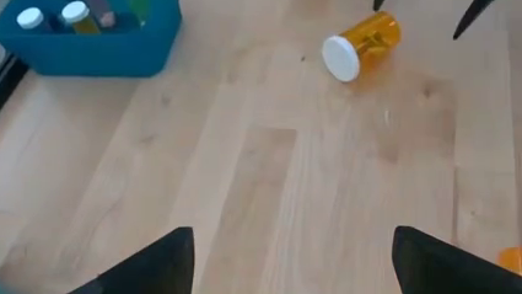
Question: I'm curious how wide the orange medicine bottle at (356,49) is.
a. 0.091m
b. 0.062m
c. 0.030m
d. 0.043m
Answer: d.

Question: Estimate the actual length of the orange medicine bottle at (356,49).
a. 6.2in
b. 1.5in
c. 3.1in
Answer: c.

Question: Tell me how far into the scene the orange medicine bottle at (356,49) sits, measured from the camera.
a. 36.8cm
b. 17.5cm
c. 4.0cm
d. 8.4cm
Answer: a.

